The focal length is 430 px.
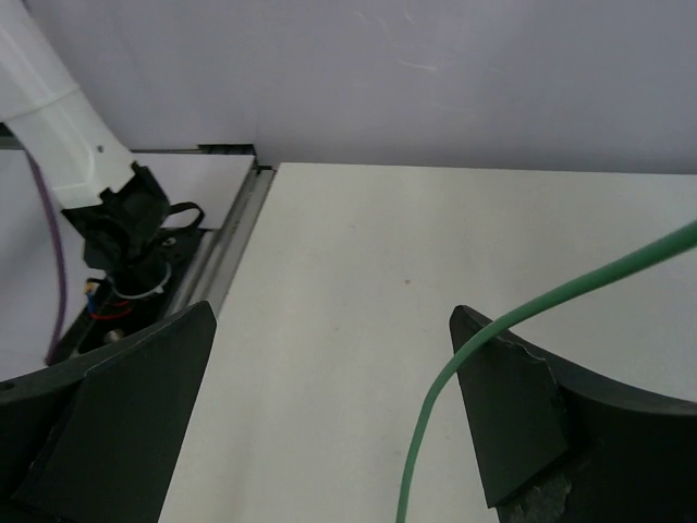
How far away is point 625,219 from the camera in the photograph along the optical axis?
22.29 inches

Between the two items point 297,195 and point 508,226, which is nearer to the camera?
point 508,226

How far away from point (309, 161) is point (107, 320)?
408 mm

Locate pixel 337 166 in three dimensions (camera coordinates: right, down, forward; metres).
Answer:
(-0.019, -0.163, 0.685)

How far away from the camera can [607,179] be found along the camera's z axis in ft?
2.09

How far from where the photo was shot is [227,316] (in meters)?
0.47

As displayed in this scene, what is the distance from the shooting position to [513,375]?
9.5 centimetres

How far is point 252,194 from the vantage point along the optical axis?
656 millimetres

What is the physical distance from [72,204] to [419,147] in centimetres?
49.5

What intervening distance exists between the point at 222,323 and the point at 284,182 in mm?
272

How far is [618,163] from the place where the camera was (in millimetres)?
670

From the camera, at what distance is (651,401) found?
0.225 feet

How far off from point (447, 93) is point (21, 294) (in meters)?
0.62

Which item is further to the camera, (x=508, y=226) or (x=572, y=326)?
(x=508, y=226)

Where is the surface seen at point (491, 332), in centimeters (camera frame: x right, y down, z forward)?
(3.8, 1.7, 11.4)

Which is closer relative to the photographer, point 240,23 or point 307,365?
point 307,365

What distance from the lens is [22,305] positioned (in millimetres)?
497

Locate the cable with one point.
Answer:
(450, 364)
